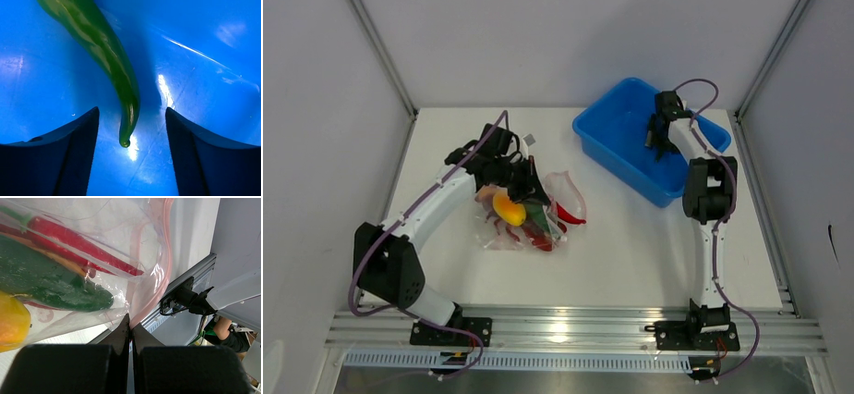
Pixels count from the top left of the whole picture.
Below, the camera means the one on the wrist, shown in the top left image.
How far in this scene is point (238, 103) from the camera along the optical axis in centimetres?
16.8

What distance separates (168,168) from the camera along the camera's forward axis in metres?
0.111

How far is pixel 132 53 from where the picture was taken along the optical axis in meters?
0.149

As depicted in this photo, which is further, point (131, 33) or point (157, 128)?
point (157, 128)

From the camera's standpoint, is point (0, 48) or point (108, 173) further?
point (108, 173)

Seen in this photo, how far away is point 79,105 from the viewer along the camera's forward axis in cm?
16.0

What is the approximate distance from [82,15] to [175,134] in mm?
104

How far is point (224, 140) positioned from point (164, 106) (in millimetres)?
91

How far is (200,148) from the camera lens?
0.071 meters

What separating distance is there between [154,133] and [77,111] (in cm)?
8.5

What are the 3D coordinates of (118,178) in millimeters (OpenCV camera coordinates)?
(-17, 94, 188)

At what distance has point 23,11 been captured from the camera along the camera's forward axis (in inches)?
5.31

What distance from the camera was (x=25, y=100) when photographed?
0.155 m

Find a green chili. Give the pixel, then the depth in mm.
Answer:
(108, 57), 126 mm

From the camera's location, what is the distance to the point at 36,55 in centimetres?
14.5

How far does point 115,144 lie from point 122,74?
0.272 ft

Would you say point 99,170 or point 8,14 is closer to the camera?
point 8,14

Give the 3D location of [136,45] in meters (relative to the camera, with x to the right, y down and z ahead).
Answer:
(0.004, -0.049, 0.147)
